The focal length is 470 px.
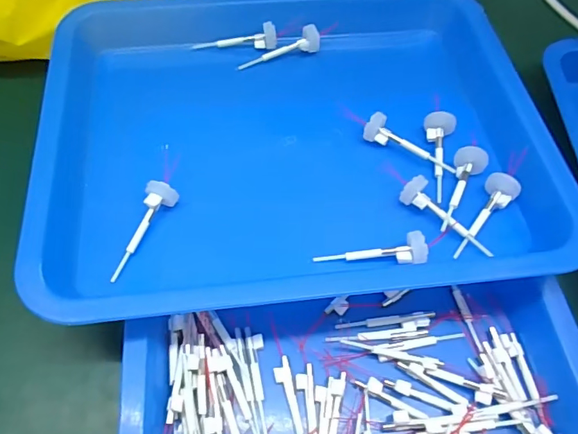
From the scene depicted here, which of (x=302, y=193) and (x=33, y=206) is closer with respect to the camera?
(x=33, y=206)

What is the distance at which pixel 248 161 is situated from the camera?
1.078ft

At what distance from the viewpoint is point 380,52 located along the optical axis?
0.382 meters

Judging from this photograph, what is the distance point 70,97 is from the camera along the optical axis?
0.318m

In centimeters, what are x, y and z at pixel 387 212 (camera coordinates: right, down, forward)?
(6.5, -0.3, 31.7)

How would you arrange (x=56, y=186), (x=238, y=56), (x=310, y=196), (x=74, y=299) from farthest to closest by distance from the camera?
(x=238, y=56) → (x=310, y=196) → (x=56, y=186) → (x=74, y=299)

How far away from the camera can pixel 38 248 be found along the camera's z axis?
10.02 inches

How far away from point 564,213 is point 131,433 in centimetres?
27.5

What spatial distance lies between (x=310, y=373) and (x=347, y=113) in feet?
0.617

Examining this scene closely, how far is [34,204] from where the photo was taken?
26.8 cm

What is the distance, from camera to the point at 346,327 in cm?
30.2

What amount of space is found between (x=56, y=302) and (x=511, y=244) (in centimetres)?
26.7

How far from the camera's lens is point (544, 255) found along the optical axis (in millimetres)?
284

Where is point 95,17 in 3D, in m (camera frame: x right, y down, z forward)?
(-0.151, -0.155, 0.359)

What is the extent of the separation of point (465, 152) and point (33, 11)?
0.350m

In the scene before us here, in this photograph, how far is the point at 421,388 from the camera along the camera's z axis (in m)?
0.285

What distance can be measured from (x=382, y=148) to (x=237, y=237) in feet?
0.395

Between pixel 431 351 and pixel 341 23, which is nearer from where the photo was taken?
pixel 431 351

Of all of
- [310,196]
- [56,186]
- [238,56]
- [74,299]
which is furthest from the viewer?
[238,56]

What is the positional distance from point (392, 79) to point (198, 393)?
0.267 m

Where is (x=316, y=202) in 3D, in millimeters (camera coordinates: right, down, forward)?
(19, -10, 325)

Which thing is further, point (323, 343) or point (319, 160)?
point (319, 160)

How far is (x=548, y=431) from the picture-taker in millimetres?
265
